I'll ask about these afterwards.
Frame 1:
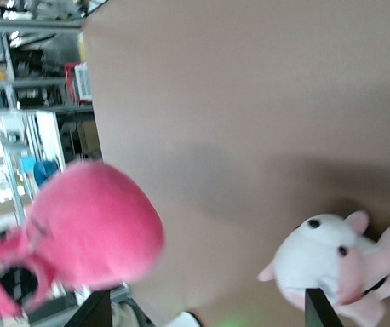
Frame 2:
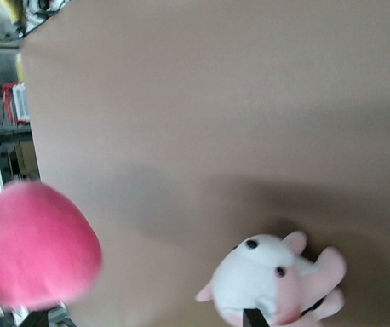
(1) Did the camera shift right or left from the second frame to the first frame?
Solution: Left.
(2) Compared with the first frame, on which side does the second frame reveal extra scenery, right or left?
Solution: Right.
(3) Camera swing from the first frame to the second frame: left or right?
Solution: Right.
